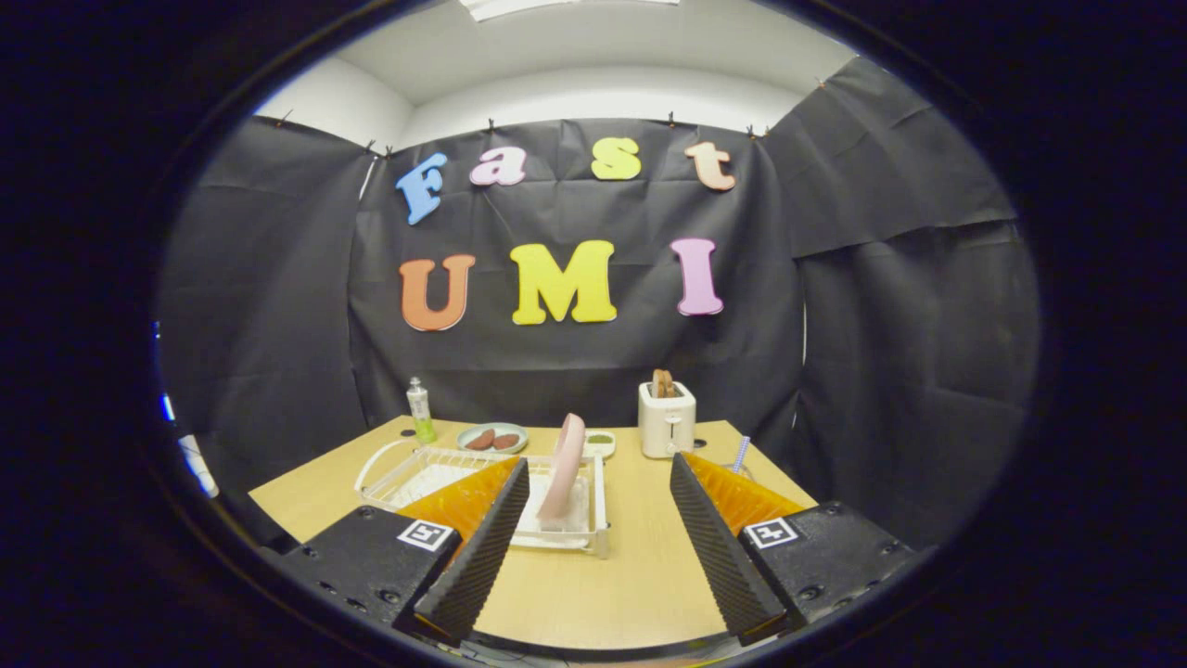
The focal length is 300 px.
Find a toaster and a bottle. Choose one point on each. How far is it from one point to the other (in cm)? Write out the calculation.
Toaster: pixel (665, 414), depth ≈ 63.8 cm
Bottle: pixel (418, 395), depth ≈ 67.1 cm
Offset in the image plane ≈ 62.7 cm
Depth offset = 67.1 - 63.8 = 3.3 cm
Total distance = √(offset in the image plane² + depth offset²) = √(62.7² + 3.3²) = 62.8 cm
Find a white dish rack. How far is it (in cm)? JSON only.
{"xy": [434, 467], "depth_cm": 53.2}
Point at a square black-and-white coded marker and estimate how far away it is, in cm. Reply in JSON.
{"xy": [768, 532], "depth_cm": 6.0}
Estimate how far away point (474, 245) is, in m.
0.93
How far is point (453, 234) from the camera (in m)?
0.92
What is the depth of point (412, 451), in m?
0.61
